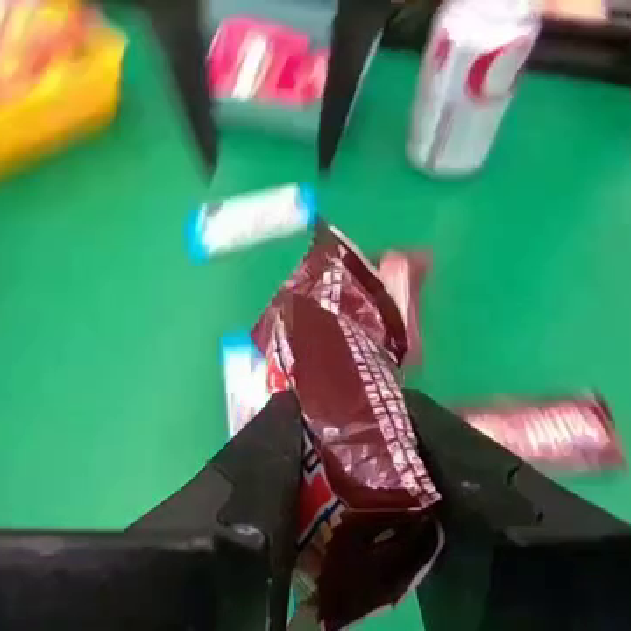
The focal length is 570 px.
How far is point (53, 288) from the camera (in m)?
0.37
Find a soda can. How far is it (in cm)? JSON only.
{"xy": [484, 28], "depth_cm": 34.5}
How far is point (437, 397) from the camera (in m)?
0.34
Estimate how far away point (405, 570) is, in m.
0.08
